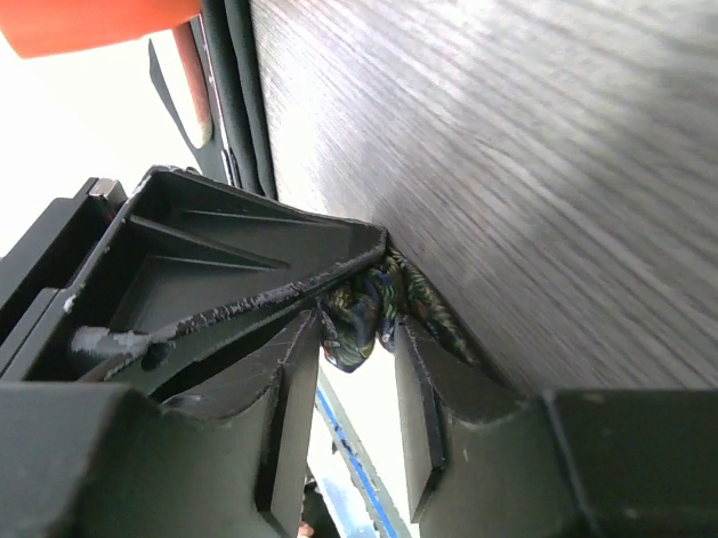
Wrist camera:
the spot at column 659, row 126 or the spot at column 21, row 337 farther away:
the spot at column 21, row 337
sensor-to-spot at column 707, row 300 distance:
6.4 centimeters
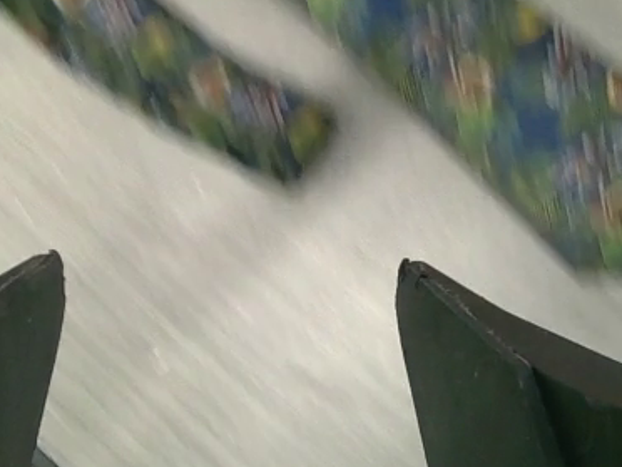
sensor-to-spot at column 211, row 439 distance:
36.4 centimeters
